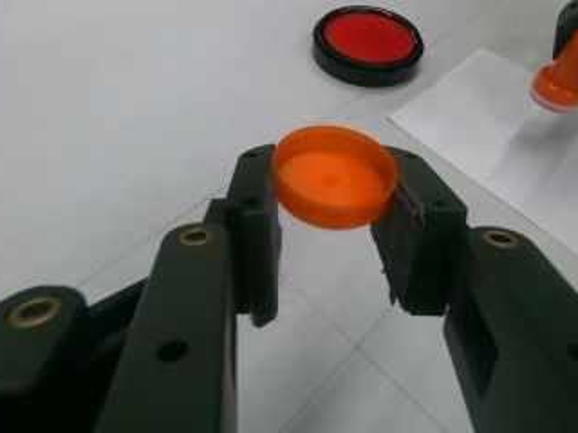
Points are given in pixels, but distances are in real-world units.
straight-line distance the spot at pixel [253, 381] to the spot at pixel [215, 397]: 9.9 cm
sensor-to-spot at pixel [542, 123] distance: 22.2 cm
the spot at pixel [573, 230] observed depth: 18.1 cm
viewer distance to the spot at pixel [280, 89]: 22.9 cm
